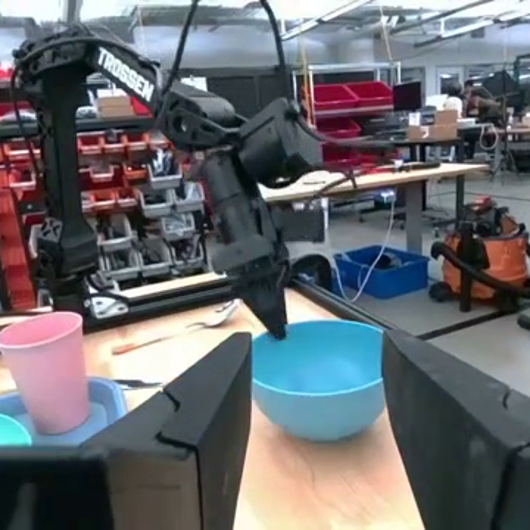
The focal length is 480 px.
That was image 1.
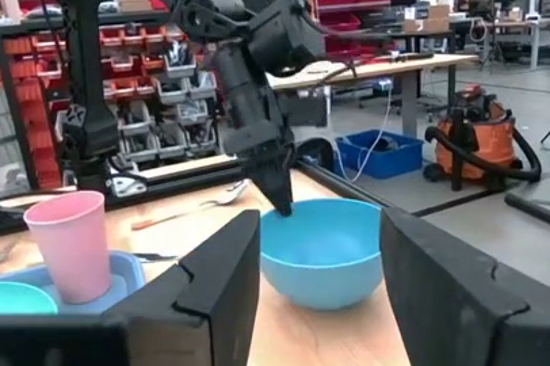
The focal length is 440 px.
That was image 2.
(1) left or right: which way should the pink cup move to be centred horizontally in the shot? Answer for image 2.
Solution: right
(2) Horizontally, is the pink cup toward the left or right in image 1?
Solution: left
